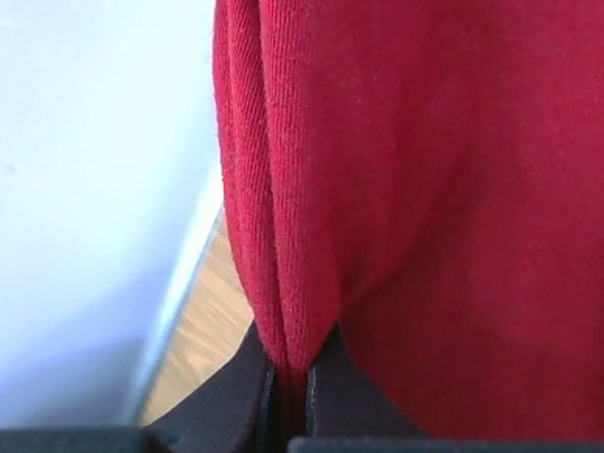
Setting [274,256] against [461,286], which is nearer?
[274,256]

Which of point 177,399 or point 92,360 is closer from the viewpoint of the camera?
point 177,399

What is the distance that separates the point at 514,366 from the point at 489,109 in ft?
0.22

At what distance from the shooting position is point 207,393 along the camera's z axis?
0.09 metres

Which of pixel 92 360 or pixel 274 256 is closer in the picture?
pixel 274 256

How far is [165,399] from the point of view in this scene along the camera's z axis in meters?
0.28

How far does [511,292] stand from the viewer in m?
0.15

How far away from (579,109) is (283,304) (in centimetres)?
9.3

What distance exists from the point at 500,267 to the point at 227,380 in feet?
0.28

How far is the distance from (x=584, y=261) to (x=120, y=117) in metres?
0.20

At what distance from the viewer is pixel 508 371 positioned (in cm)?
15.0

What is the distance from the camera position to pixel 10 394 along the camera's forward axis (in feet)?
1.02

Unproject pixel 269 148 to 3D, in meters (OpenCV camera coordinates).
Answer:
(-0.006, -0.014, 0.107)

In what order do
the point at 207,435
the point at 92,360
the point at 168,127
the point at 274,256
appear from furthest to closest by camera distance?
the point at 92,360
the point at 168,127
the point at 274,256
the point at 207,435

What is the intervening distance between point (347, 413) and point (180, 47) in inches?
8.59

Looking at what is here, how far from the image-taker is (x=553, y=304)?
5.84 inches

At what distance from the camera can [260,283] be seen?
0.352 feet

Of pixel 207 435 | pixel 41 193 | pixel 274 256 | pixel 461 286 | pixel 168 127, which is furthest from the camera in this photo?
pixel 168 127

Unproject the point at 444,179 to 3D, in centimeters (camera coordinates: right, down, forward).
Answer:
(3.6, -1.2, 15.4)

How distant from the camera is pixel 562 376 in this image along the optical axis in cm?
14.6

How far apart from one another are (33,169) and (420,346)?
7.12 inches

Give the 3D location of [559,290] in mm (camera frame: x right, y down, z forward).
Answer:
(64, 16, 148)

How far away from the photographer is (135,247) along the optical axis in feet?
0.99
